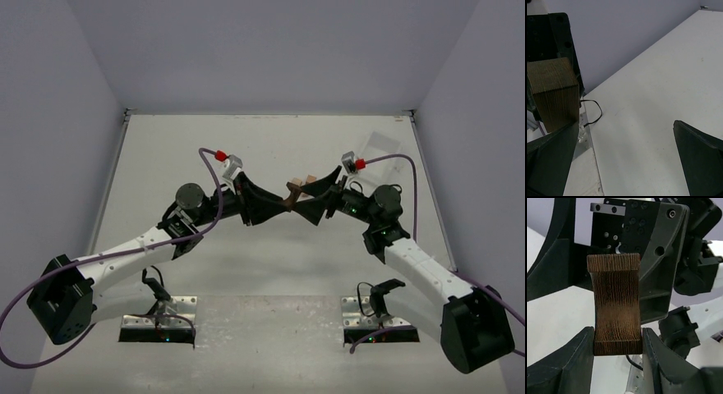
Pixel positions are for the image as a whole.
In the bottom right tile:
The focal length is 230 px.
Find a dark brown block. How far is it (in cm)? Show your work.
Position in the image: (616, 304)
Endpoints: (613, 253), (615, 355)
Size in pixels = √((615 − 613)² + (355 − 253)²) = 102 px
Physical size ≈ 6.3 cm
Distance from the camera = focal length × physical size / size in pixels = 230 × 6.3 / 102 = 14.2 cm
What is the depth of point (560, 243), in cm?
24.1
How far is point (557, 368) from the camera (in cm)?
8.5
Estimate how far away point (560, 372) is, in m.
0.08
